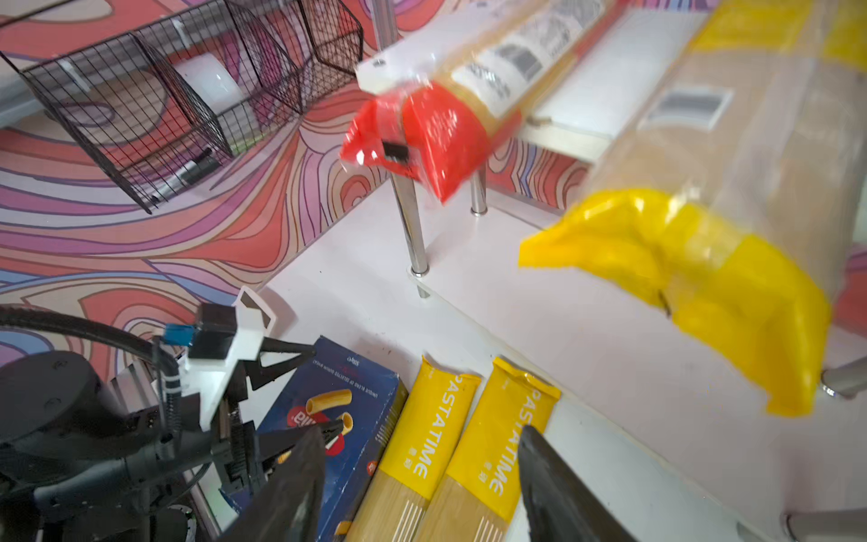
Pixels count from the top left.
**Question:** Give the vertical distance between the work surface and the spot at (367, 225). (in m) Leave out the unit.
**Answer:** 0.000

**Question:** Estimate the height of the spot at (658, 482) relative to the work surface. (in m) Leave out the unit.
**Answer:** 0.000

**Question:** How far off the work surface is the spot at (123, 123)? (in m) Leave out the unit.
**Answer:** 0.304

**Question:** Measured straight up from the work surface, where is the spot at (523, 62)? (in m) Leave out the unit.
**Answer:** 0.373

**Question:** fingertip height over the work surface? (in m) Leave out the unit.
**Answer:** 0.343

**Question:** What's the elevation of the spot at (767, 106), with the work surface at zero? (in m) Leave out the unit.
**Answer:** 0.378

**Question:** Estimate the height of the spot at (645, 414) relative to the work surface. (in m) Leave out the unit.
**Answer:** 0.066

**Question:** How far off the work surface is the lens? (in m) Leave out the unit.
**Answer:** 0.447

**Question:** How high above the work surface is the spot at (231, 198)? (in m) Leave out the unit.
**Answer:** 0.137

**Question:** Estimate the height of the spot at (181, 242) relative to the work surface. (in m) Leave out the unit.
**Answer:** 0.122

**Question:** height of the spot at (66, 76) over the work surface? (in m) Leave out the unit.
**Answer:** 0.368

